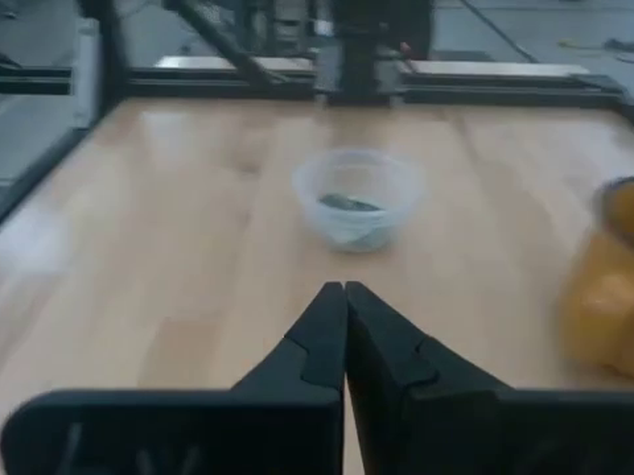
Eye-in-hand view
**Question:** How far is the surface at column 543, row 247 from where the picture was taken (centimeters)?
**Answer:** 38.6 cm

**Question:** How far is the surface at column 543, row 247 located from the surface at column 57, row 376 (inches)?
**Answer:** 15.6 in

